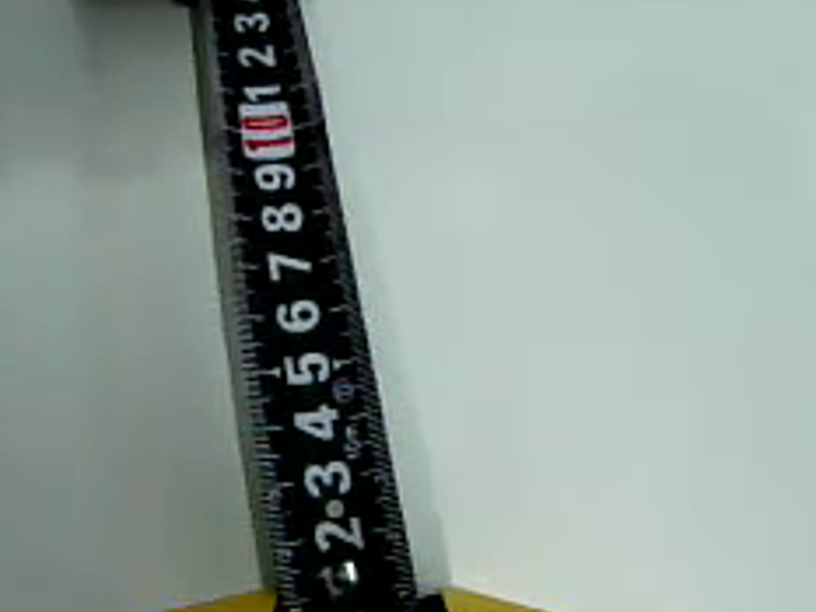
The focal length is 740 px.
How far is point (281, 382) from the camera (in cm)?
11.6
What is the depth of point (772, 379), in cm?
13.7
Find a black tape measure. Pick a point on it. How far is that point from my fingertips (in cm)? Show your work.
Where the fingertips would meet: pixel (383, 563), depth ≈ 12.5 cm
Black tape measure: pixel (320, 456), depth ≈ 11.2 cm
Forward = object depth - fingertip depth = 11.2 - 12.5 = -1.3 cm
Right of the fingertips ≈ -1.0 cm
Down from the fingertips ≈ -2.6 cm
Straight-line distance = sqrt(forward^2 + right^2 + down^2) = sqrt((-1.3)^2 + (-1.0)^2 + (-2.6)^2) = 3.1 cm
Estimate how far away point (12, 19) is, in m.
0.18
